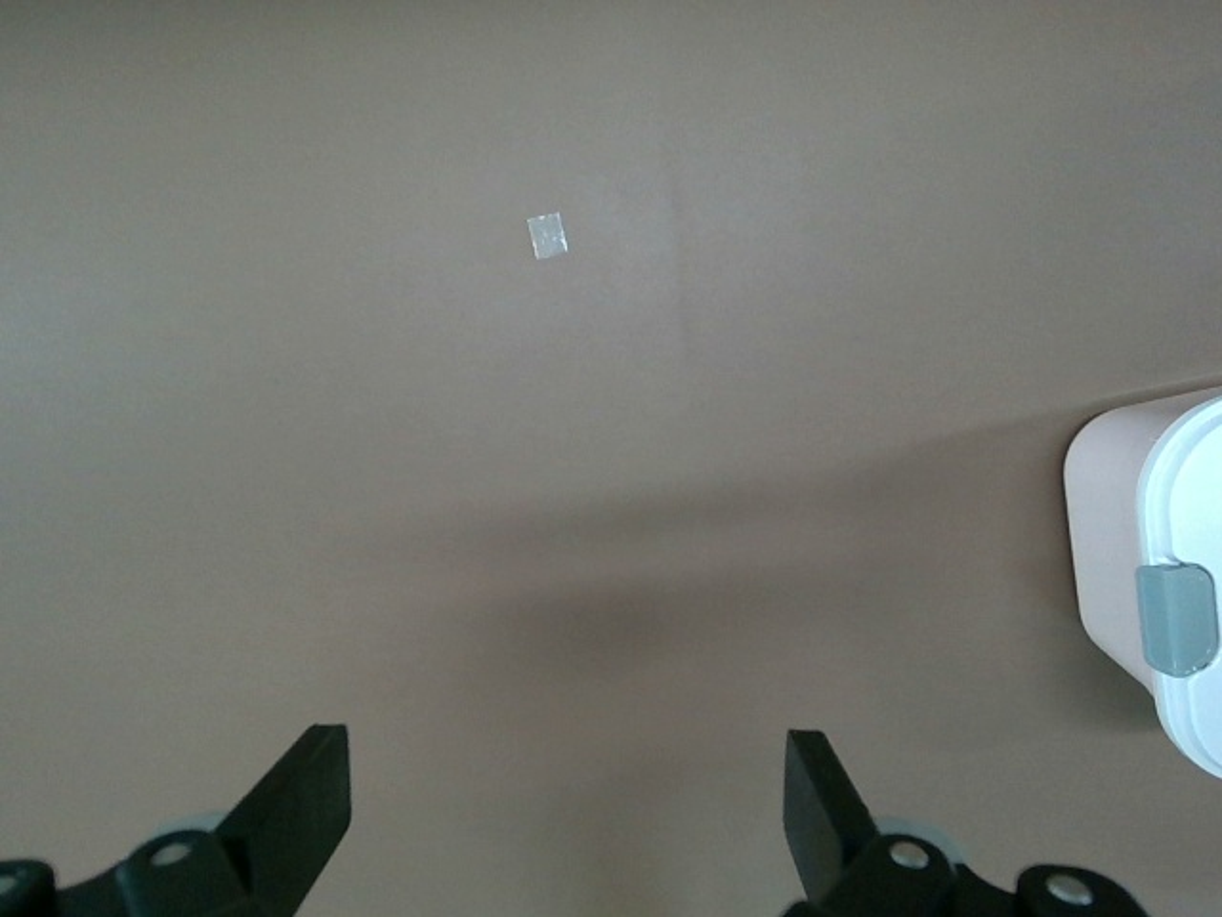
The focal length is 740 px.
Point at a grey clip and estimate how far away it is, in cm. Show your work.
Pixel: (1177, 602)
Edge pixels: (1173, 566), (1185, 677)
Span in pixels = sqrt((1185 - 1173)^2 + (677 - 566)^2) = 112 px
Real span ≈ 6.5 cm
Depth = focal length * real span / span in pixels = 740 * 6.5 / 112 = 42.9 cm
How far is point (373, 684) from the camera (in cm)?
60.8
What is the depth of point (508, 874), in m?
0.64
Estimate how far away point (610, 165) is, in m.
0.53
